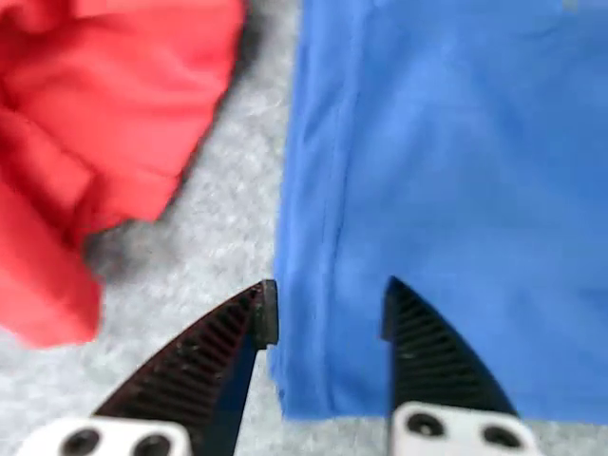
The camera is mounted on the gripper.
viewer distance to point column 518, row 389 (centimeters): 17.6
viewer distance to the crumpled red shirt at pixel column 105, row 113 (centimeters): 12.8
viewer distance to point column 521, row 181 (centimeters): 15.2
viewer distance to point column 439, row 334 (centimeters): 10.1
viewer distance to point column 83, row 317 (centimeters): 12.9
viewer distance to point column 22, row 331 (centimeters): 13.1
